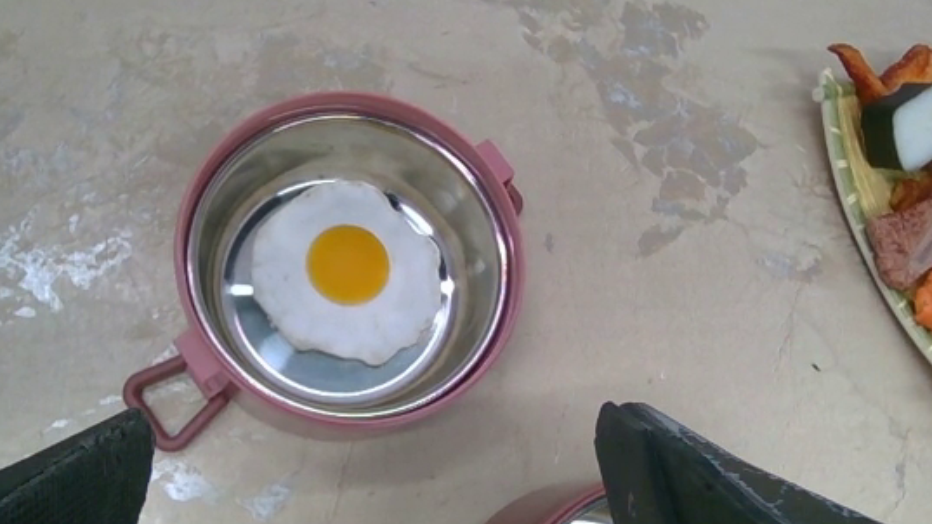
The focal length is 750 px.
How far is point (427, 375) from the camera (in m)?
0.357
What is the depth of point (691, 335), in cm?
40.5
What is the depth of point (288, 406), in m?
0.288
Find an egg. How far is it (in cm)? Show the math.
Location: (349, 269)
Edges: (277, 208), (412, 343)
Apparent size = sqrt((412 - 277)**2 + (343 - 208)**2) = 191 px
Physical size ~ 9.2 cm
Distance = focal length * physical size / apparent size = 750 * 9.2 / 191 = 36.1 cm
